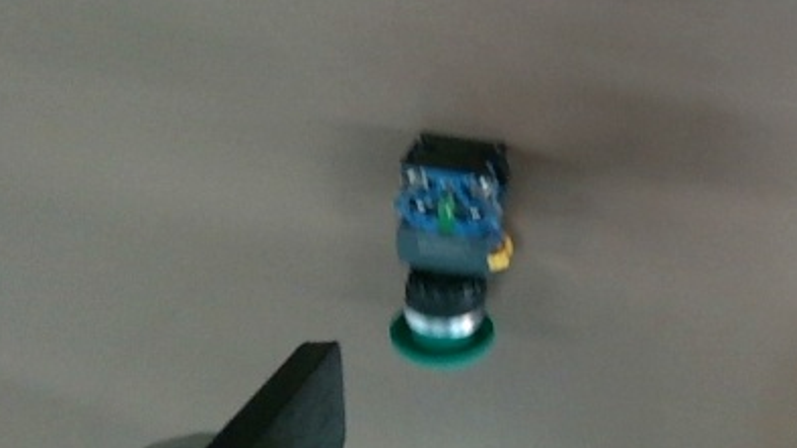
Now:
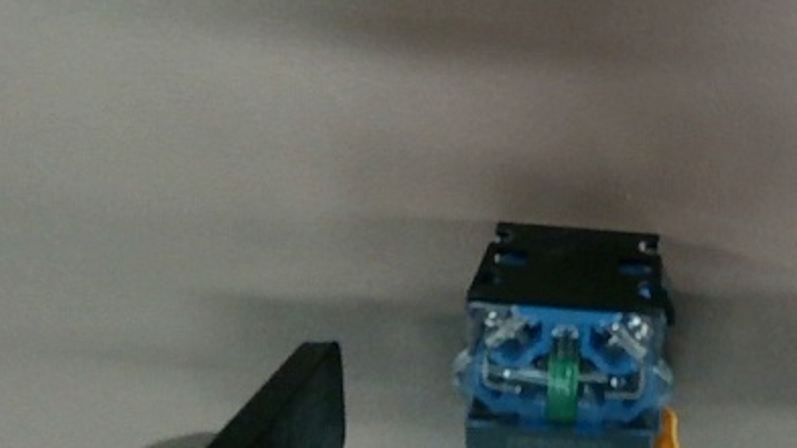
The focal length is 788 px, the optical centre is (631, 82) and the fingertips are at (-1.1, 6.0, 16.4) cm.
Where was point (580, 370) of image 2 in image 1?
[456, 206]
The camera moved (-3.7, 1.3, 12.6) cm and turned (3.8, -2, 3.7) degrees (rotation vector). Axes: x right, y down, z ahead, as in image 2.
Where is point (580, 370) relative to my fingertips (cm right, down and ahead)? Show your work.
In image 1: (456, 206)
Lens distortion: small
Corrected for the turn = (456, 206) rotated by (-3.8, 2, -3.7) degrees = (493, 269)
Parallax in y = 269 - 370 = -101 px
Pixels from centre = 269 - 82 = 187 px
Depth = (focal length * move down - pixels from centre * move ahead) / parallax = (788 * 1.3 - 187 * 12.6) / (-101) = (1024.4 - 2356.2) / (-101) = -1331.8 / (-101) = 13.2 cm
Right of the camera = (x - centre x) * depth / focal length = (580 - 631) * 13.2 / 788 = -0.9 cm
Down from the camera = (y - centre y) * depth / focal length = (370 - 82) * 13.2 / 788 = 4.8 cm
Offset = (right, down, depth) - fingertips = (-0.9, 4.8, 13.2) - (-1.1, 6.0, 16.4) = (0.2, -1.2, -3.2) cm
Between the fingers? maybe
